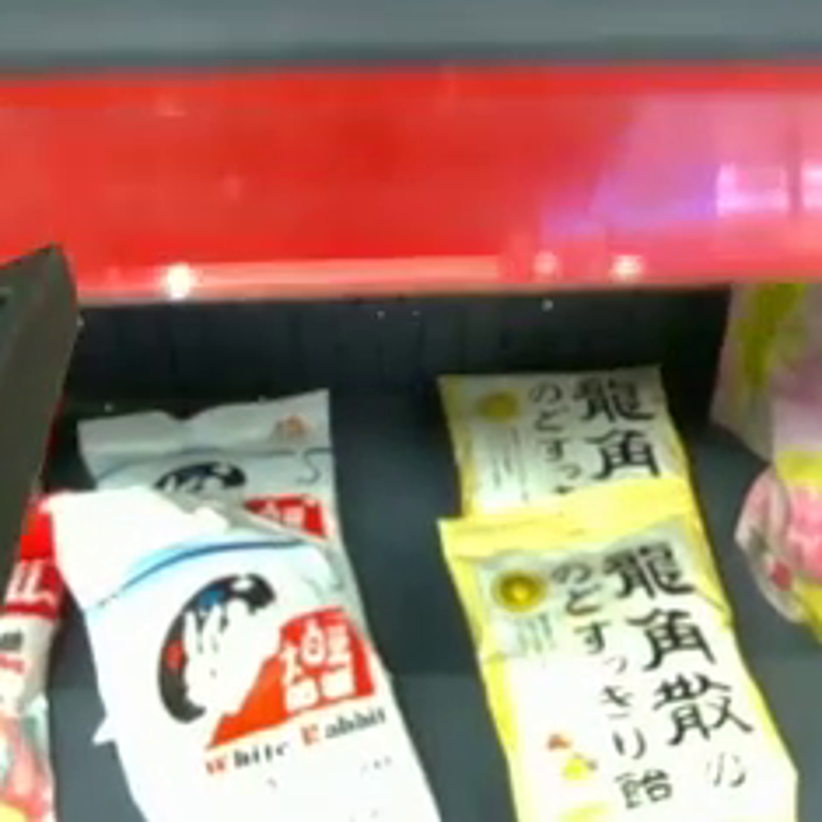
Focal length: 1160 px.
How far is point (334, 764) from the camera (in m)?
0.49
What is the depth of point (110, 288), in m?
0.21
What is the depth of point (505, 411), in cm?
64.3
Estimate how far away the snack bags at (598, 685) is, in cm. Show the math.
Real size ≈ 11.9 cm
Edge pixels: (494, 713), (737, 649)
Size in pixels = √((737 − 494)² + (713 − 649)²) = 251 px
Depth = focal length × real size / size in pixels = 1160 × 11.9 / 251 = 55.0 cm
